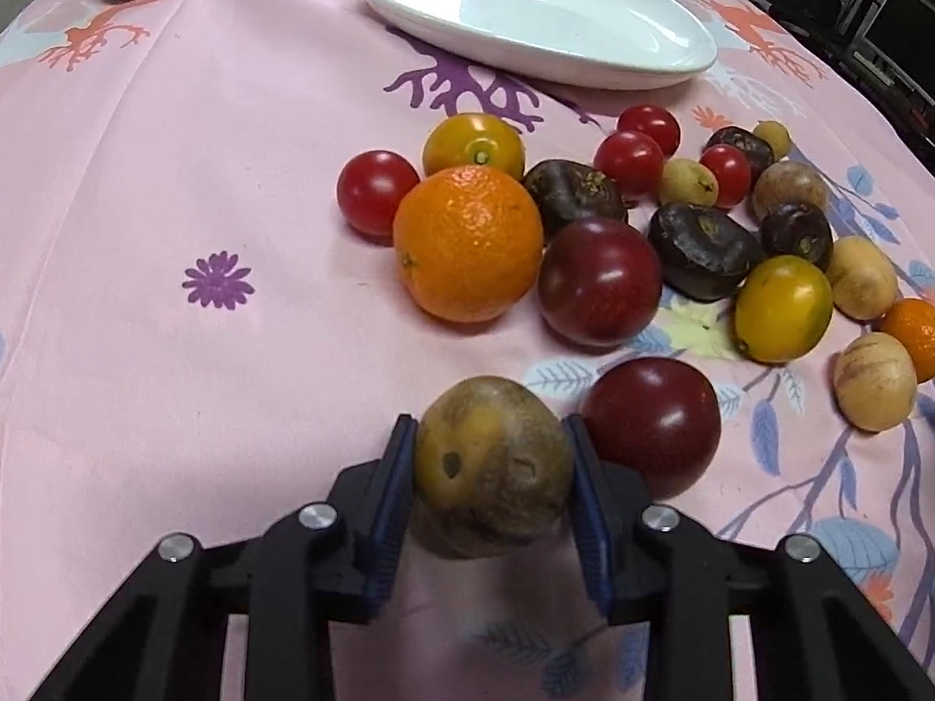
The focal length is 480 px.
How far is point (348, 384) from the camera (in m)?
0.133
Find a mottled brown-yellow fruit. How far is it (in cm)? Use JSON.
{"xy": [493, 458], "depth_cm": 9.3}
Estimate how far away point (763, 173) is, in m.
0.204
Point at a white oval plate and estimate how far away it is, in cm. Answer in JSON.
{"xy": [519, 8], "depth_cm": 30.0}
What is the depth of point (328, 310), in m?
0.146
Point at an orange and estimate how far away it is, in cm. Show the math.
Position in the image: (467, 231)
Opposite edges: (454, 167), (484, 321)
Span in the image = sqrt((484 - 454)**2 + (321 - 167)**2) = 157 px
True span ~ 4.4 cm
Distance = focal length * true span / span in the image = 480 * 4.4 / 157 = 13.5 cm
